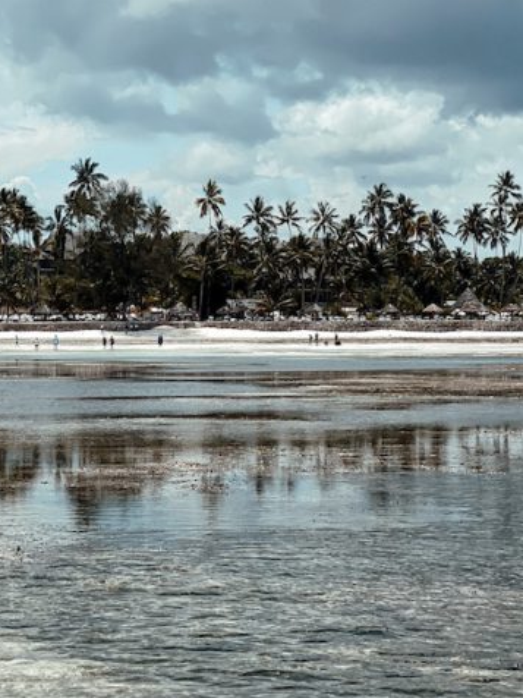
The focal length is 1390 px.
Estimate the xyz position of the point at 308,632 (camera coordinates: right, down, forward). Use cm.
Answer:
(48, 295, 1491)

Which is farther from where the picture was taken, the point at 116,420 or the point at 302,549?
the point at 116,420

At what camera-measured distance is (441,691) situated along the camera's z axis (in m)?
12.7

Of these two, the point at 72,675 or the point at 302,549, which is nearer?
the point at 72,675

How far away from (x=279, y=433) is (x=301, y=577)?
20.7 m

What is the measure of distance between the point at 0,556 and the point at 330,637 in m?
6.10

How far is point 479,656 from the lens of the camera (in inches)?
549

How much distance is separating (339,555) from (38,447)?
15815 millimetres

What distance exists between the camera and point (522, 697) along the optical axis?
41.1 ft

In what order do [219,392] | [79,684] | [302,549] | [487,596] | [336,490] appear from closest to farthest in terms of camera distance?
[79,684] → [487,596] → [302,549] → [336,490] → [219,392]

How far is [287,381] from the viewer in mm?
67452

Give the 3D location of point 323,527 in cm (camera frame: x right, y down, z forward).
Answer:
(94, 275, 2202)

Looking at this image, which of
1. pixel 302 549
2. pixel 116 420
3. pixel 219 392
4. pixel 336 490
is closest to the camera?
pixel 302 549

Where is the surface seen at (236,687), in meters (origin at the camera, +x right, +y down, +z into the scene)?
(-0.23, 2.99, 12.70)

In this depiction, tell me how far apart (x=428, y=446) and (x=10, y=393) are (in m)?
26.9

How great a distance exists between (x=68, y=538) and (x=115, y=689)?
8.18 meters

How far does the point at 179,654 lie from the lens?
13869 millimetres

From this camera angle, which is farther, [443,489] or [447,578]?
[443,489]

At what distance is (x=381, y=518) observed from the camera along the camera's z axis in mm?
22940

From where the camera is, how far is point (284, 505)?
24.4 metres

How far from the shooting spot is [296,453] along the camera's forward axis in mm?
32960

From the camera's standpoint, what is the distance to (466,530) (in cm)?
2174

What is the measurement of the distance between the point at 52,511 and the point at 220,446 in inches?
466
